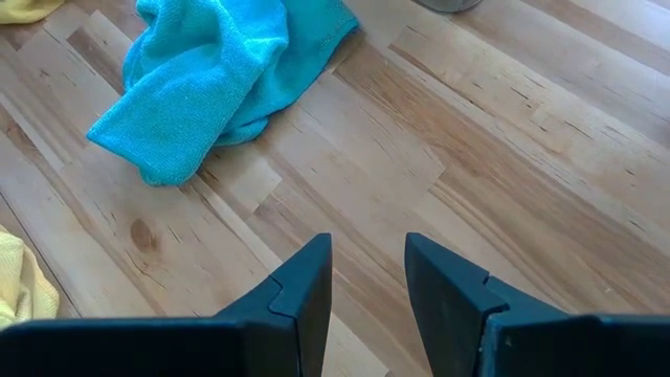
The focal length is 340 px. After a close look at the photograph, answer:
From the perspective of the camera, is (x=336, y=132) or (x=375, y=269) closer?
(x=375, y=269)

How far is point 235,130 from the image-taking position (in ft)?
0.855

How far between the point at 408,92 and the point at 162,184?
21.1 centimetres

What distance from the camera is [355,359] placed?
8.73 inches

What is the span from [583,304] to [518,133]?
116mm

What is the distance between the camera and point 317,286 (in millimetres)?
73

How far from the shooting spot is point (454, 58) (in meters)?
0.259

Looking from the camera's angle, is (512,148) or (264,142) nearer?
(512,148)

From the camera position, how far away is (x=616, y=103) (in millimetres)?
229

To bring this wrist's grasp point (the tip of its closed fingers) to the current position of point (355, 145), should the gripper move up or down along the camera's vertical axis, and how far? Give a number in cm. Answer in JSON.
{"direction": "up", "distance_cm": 5.2}

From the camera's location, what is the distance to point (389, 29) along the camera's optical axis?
0.275m

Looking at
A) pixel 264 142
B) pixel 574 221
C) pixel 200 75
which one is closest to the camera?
pixel 574 221

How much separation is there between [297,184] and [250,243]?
56 millimetres

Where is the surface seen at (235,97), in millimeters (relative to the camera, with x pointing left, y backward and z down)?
(75, -240, -65)

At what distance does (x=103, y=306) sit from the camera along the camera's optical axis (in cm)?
26.4

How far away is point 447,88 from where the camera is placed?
25.4 centimetres

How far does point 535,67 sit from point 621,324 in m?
0.259

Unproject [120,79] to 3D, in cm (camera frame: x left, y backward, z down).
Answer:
(20.6, -31.6, -10.4)

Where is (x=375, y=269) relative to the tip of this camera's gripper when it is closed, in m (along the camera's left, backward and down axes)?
(-0.013, -0.124, 0.036)

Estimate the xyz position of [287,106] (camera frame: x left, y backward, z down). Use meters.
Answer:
(0.043, -0.275, -0.067)

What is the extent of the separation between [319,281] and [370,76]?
0.732ft

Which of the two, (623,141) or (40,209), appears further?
(40,209)

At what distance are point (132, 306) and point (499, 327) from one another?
284mm

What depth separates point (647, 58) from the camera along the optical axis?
23.2 centimetres

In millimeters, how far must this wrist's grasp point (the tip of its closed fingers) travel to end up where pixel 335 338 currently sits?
144

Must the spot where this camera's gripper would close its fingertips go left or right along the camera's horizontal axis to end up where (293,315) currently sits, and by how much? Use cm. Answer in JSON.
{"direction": "left", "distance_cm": 1.9}

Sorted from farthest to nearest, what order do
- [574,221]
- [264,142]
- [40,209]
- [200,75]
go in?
[40,209], [264,142], [200,75], [574,221]
